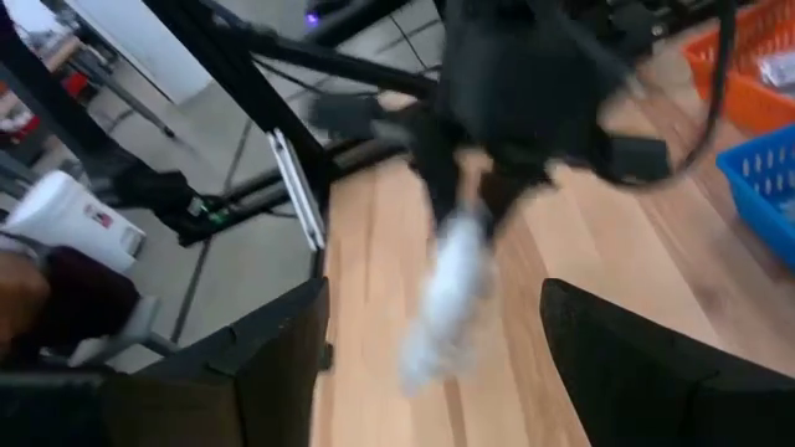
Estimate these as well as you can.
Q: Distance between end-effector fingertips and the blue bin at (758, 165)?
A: 0.288 meters
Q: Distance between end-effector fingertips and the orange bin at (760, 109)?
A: 0.333 meters
